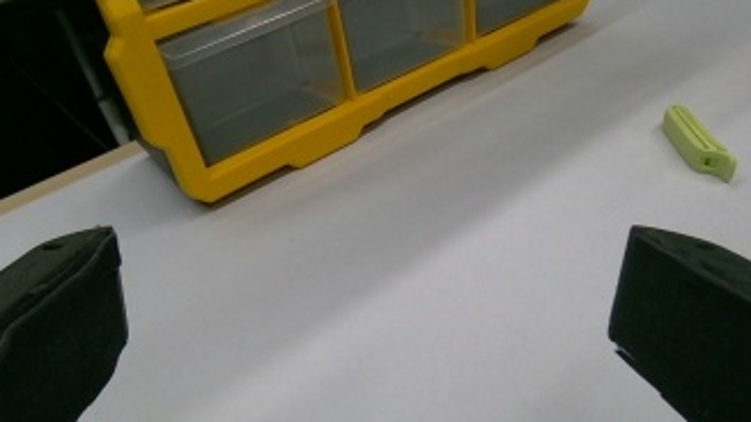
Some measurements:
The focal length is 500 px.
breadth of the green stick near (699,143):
0.7 inches
